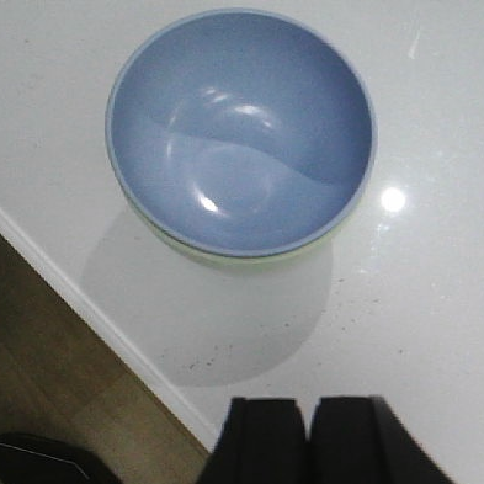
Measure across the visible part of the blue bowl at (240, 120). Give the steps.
Physical span ≈ 13.3 cm
Edge pixels: (107, 133), (372, 133)
Span in pixels = 372 − 107 = 265 px
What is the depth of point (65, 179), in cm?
37.1
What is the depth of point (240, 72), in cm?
34.5
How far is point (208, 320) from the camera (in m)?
0.341
